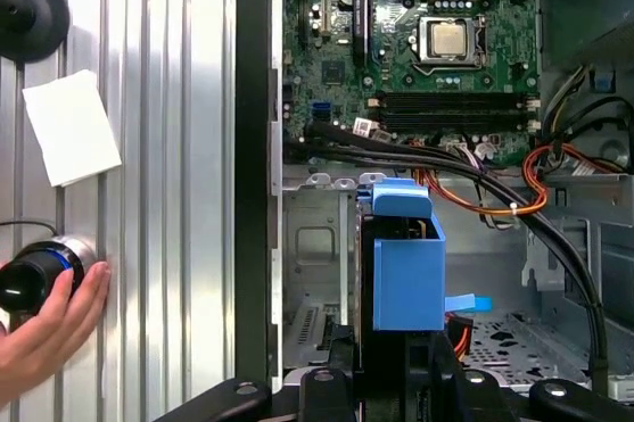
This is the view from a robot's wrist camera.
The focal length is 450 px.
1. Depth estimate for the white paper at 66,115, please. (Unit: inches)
16.7in
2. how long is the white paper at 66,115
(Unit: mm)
96mm
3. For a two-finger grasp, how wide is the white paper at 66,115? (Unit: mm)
68mm
